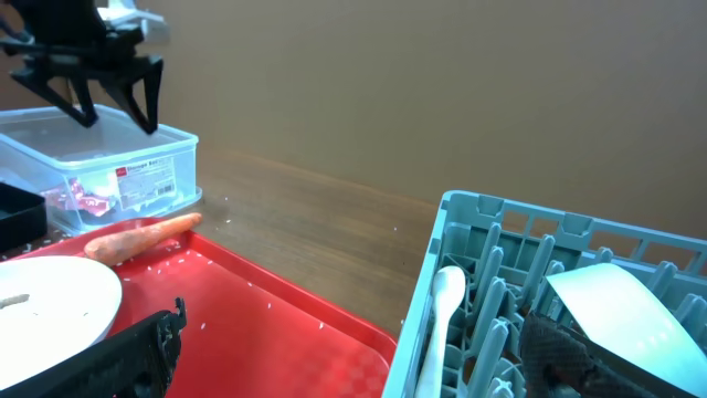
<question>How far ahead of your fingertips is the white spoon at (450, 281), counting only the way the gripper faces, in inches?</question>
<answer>~7.6 inches</answer>
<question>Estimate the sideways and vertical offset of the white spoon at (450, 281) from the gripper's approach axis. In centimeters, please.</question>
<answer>8.9 centimeters to the right, 13.2 centimeters down</answer>
